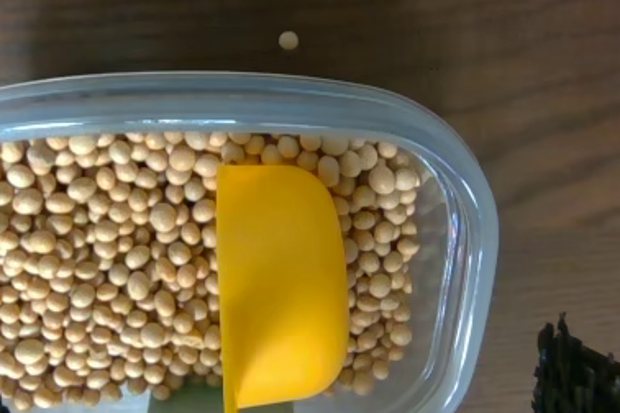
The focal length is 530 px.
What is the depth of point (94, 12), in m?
0.18
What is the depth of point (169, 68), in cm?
18.3
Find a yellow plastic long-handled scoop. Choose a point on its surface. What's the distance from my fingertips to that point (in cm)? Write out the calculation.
Where the fingertips would meet: at (250, 404), depth ≈ 9.5 cm
Yellow plastic long-handled scoop: at (279, 241), depth ≈ 13.4 cm
Forward = object depth - fingertip depth = 13.4 - 9.5 = 3.9 cm
Right of the fingertips ≈ 0.7 cm
Down from the fingertips ≈ -2.7 cm
Total distance = √(forward² + right² + down²) = √(3.9² + 0.7² + (-2.7)²) = 4.8 cm
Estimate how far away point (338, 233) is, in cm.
13.9
